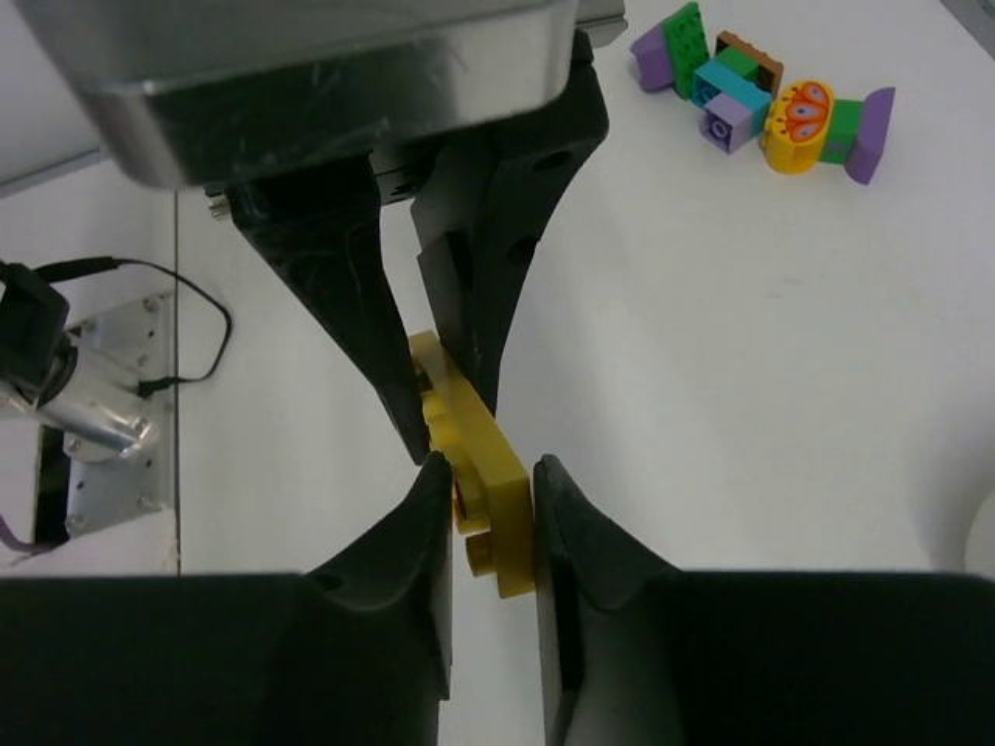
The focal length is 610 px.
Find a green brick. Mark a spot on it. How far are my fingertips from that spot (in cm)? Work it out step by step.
Where the fingertips would meet: at (497, 473), depth ≈ 14.9 cm
Green brick: at (681, 30), depth ≈ 47.4 cm
Ahead = object depth - fingertip depth = 47.4 - 14.9 = 32.5 cm
Right of the fingertips ≈ 14.0 cm
Down from the fingertips ≈ -29.5 cm
Distance = √(ahead² + right² + down²) = √(32.5² + 14.0² + (-29.5)²) = 46.1 cm
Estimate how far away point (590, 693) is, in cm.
7.1
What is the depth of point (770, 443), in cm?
38.5
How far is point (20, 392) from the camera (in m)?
0.40
